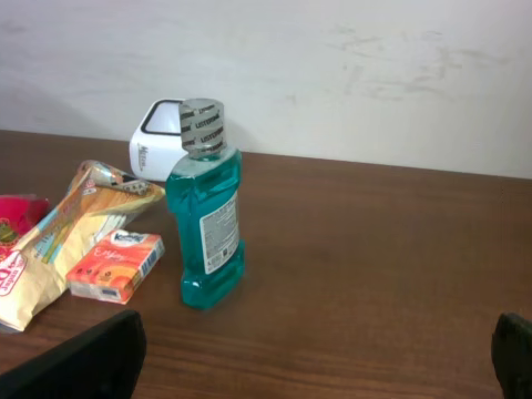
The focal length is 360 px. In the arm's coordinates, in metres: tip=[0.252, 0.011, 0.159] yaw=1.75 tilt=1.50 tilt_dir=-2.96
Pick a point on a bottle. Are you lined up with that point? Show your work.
Bottle: pixel (205, 175)
Spot straight below the gripper: below the image
Error right in the image ~ -0.081 m
Error up in the image ~ 0.170 m
Image right, in the arm's axes = (cos(yaw), sin(yaw)) = (cos(1.75), sin(1.75)) = (-0.178, 0.984)
Image up, in the arm's axes = (-sin(yaw), cos(yaw)) = (-0.984, -0.178)
Move = error right * image right + error up * image up = -0.081 * (-0.178, 0.984) + 0.170 * (-0.984, -0.178) = (-0.153, -0.110) m
Target = tip + move = (0.252, 0.011) + (-0.153, -0.110) = (0.099, -0.099) m
Distance to move = sqrt((-0.153)**2 + (-0.110)**2) = 0.188 m
Lined up (within 0.02 m)? 0.188 >= 0.02, so no
